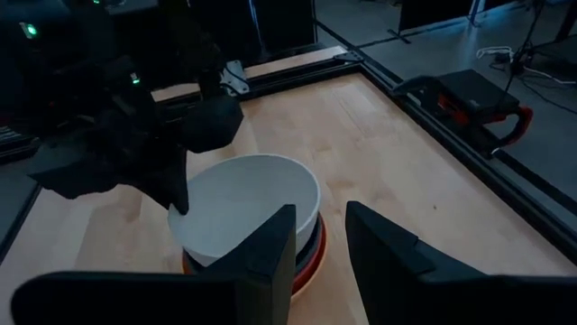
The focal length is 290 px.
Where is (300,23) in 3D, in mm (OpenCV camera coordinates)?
(97, -1320, 2715)

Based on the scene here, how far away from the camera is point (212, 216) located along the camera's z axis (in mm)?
325

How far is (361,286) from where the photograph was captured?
88 millimetres

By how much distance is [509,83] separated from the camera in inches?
85.97

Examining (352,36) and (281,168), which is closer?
(281,168)

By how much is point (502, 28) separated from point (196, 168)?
3754mm

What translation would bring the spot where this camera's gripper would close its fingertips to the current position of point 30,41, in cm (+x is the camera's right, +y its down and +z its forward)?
(-15.2, -8.6, 4.9)

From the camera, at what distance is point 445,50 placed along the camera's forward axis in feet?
9.304

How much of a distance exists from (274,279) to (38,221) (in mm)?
612

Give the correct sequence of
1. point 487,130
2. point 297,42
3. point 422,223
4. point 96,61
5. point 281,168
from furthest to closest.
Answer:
point 297,42 > point 487,130 > point 422,223 > point 281,168 > point 96,61

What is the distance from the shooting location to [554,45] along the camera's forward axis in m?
2.345

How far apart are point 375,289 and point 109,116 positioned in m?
0.207

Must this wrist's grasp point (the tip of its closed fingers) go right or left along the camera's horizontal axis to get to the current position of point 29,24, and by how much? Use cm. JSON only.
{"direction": "left", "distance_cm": 15.1}

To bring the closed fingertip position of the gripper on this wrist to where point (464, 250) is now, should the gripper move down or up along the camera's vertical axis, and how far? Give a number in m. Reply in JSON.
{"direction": "down", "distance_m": 0.085}

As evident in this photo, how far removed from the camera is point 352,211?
0.095 metres

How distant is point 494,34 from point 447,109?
2.115 meters

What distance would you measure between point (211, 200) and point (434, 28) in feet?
12.348

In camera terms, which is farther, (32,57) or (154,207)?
(154,207)

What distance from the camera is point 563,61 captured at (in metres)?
2.199

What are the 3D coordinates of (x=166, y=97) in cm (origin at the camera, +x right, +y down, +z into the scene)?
(-32.1, -17.4, 75.6)

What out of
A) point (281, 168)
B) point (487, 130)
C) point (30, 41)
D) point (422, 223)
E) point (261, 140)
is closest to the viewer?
point (30, 41)

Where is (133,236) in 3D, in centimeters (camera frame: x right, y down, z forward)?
(-23.8, 10.7, 44.3)

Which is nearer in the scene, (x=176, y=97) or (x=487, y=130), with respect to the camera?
(x=176, y=97)

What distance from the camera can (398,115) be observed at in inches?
23.08

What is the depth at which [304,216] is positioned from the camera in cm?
28.6

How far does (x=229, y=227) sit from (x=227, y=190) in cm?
4.7

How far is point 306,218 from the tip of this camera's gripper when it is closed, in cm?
17.4
